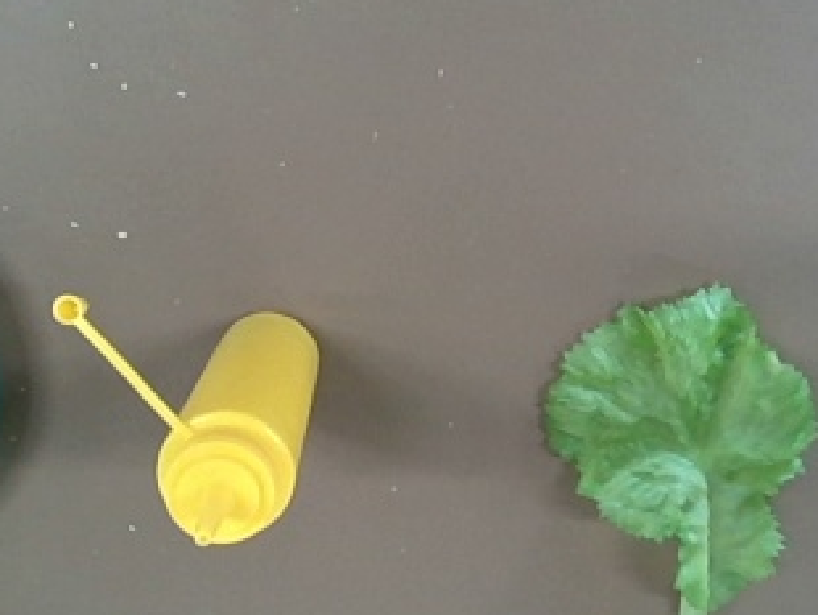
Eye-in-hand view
Operator: In this photo, with respect to the green lettuce leaf, does the yellow squeeze bottle appear left or right?
Robot: left
Operator: Is the green lettuce leaf wider than 0.2 metres across? Return a boolean.
Robot: False
